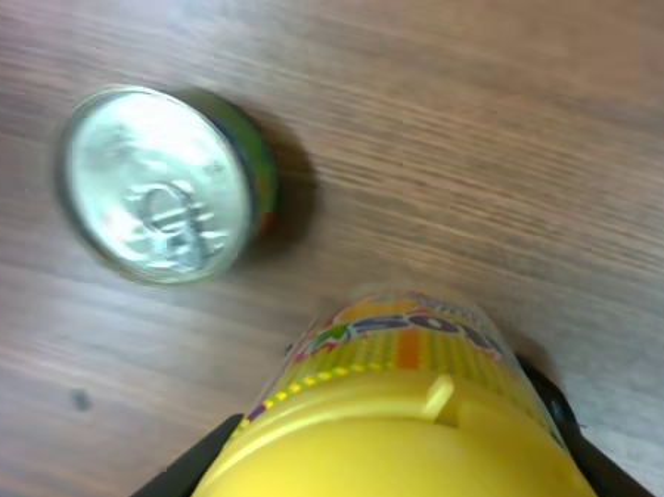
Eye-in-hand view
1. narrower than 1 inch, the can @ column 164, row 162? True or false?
false
